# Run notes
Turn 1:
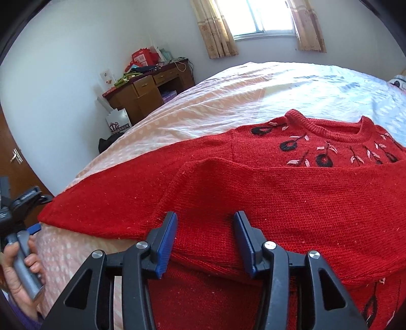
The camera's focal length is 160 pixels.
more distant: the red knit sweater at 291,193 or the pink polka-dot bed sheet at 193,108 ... pink polka-dot bed sheet
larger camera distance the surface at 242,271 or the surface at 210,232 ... surface at 210,232
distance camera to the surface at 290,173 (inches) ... 5.2
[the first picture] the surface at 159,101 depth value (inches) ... 61.4
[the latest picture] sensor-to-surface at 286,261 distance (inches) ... 2.4
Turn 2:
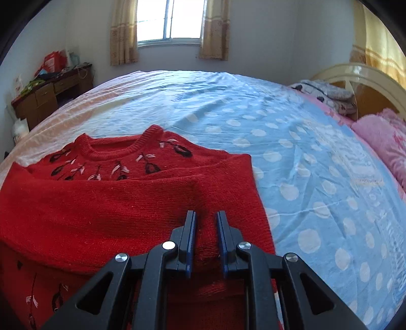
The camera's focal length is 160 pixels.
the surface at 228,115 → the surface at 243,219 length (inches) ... 10.9
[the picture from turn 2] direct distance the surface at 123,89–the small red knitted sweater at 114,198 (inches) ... 22.4
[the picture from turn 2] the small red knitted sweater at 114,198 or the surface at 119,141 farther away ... surface at 119,141
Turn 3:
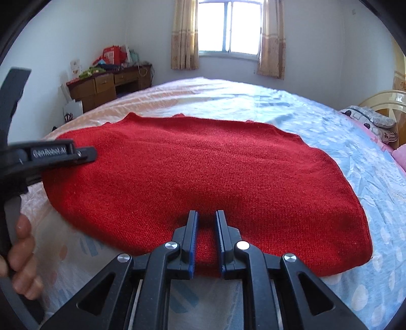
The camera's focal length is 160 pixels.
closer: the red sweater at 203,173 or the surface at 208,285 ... surface at 208,285
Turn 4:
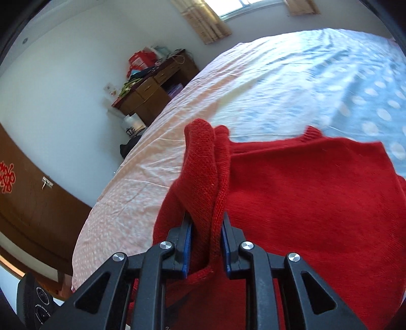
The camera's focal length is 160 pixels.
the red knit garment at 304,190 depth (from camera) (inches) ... 5.3
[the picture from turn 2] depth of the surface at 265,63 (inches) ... 60.9
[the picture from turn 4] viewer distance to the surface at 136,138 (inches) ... 66.4
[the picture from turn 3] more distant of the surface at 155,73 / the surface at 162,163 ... surface at 155,73
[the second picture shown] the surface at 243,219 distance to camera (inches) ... 5.1
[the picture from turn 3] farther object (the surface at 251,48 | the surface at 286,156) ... surface at 251,48
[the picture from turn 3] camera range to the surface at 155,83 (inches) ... 79.8
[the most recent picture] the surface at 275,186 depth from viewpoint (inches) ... 6.2
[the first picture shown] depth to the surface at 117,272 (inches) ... 2.5
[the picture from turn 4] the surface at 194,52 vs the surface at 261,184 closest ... surface at 261,184
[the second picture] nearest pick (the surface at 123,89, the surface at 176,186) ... surface at 176,186
